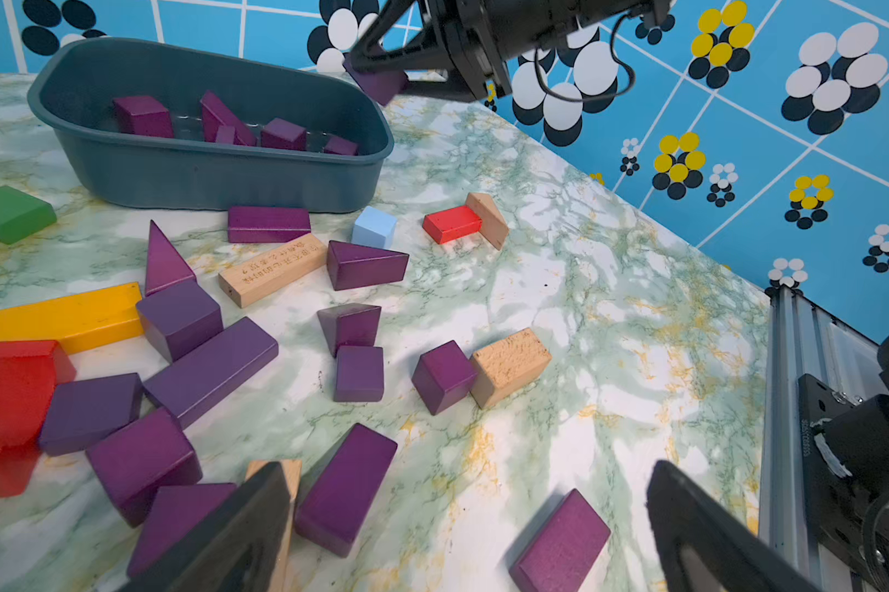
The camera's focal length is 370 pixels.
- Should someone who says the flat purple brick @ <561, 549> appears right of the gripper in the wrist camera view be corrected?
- no
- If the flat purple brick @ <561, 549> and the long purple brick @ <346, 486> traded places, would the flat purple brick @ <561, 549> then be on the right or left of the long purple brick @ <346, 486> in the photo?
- left
